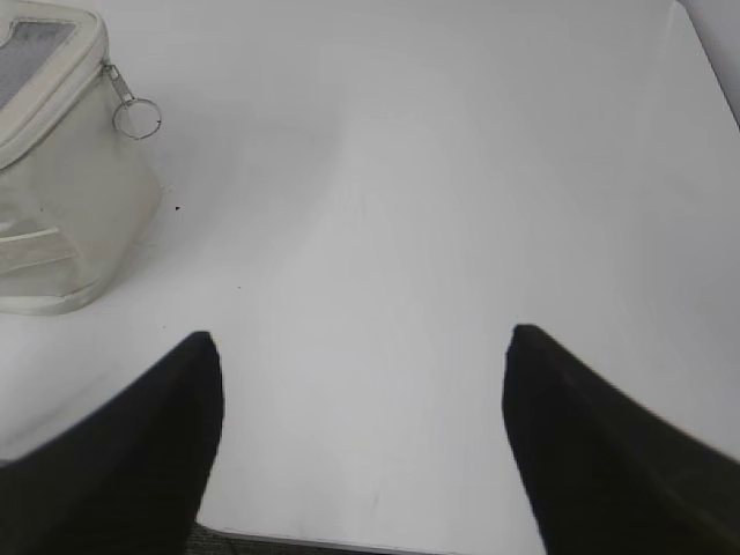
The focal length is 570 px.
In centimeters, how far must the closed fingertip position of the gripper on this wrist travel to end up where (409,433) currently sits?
23.0

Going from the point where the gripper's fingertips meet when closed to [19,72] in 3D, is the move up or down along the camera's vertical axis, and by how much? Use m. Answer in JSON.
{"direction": "up", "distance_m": 0.121}

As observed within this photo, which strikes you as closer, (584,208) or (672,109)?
(584,208)

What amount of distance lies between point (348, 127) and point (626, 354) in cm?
27.8

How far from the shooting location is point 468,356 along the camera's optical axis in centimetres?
36.5

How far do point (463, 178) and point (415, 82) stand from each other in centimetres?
12.2

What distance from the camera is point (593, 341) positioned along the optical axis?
374 millimetres

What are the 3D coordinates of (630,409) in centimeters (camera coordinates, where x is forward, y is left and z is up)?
(8.6, -3.9, -2.3)

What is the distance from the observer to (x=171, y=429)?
0.303 feet

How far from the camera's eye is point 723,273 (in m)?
0.41

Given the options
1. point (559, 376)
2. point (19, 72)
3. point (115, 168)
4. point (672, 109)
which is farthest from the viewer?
point (672, 109)

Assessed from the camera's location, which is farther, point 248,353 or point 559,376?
point 248,353

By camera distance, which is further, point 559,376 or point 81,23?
point 81,23

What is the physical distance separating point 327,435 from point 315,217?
165 millimetres

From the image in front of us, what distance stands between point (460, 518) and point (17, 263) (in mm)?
286

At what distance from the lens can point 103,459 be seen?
2.92 inches

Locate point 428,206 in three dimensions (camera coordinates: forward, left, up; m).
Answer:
(0.437, -0.043, 0.039)

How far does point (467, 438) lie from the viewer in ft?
1.10

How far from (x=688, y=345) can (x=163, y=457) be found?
14.71 inches

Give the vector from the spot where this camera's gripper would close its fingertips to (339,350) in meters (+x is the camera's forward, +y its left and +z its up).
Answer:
(0.244, 0.020, -0.035)

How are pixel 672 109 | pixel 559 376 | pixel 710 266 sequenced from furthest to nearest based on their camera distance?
pixel 672 109 > pixel 710 266 > pixel 559 376

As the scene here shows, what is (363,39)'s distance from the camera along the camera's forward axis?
0.56m

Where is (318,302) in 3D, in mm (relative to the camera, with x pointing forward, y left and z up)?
(385, 37, -31)

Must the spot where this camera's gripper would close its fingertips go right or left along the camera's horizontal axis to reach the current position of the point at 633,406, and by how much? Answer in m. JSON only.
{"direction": "right", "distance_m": 0.041}

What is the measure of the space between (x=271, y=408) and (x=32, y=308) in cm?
17.1

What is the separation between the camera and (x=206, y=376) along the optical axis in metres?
0.11

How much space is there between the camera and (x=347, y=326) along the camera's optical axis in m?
0.38
